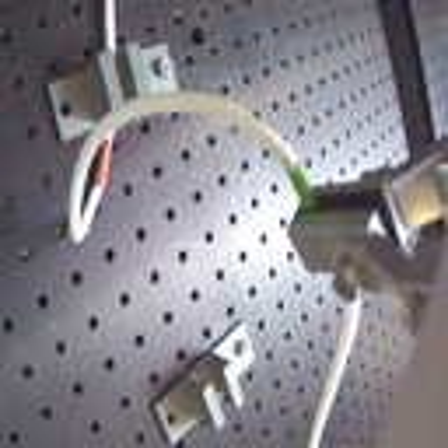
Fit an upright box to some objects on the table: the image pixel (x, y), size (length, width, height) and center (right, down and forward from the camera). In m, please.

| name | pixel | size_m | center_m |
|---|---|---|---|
| gray metal bracket | [82, 99] | [0.087, 0.030, 0.032] | [-0.065, -0.067, 0.220] |

